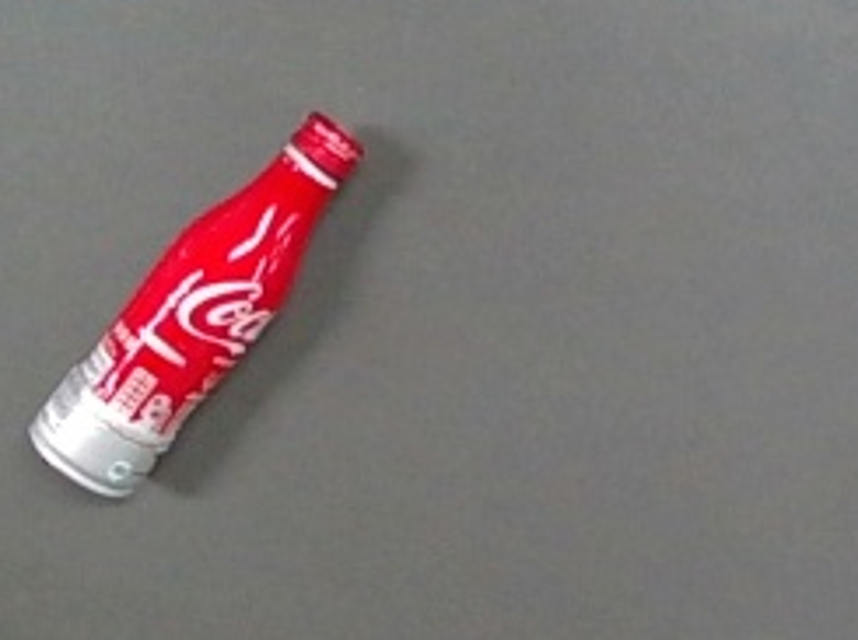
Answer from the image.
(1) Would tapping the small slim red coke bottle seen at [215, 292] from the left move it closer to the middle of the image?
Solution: yes
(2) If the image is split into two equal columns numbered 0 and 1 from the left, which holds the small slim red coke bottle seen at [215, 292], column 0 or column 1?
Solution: column 0
